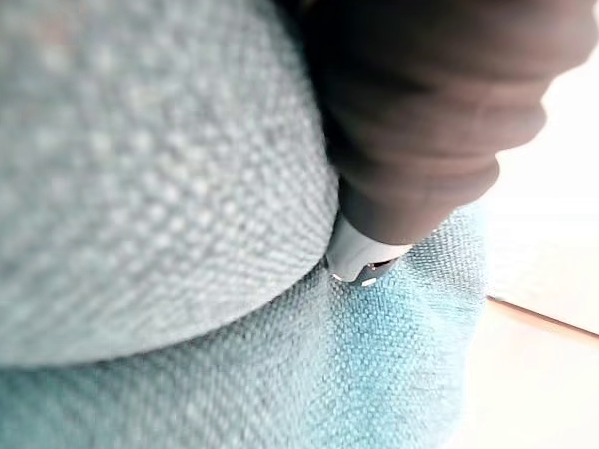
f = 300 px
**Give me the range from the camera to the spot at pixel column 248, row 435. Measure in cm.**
6.8 centimeters

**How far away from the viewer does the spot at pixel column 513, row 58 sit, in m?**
0.043 meters

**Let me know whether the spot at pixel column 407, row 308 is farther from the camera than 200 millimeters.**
no

